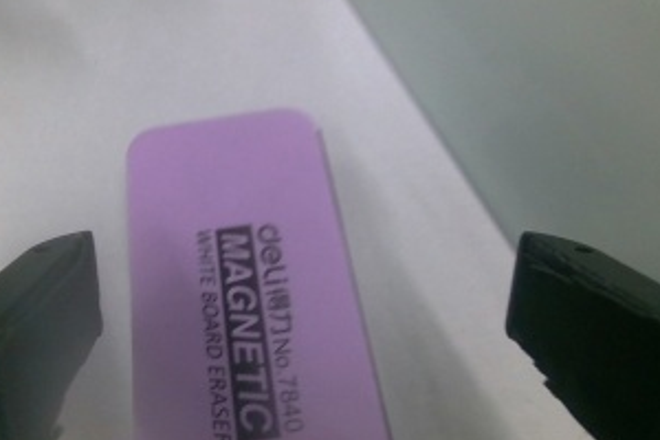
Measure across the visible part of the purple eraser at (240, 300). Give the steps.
Real size ≈ 5.0 cm
Edge pixels: (133, 303), (358, 297)
Size in the image = √((358 − 133)² + (303 − 297)²) = 225 px
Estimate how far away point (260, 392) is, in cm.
9.6
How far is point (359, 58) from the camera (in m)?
0.169
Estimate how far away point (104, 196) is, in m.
0.151
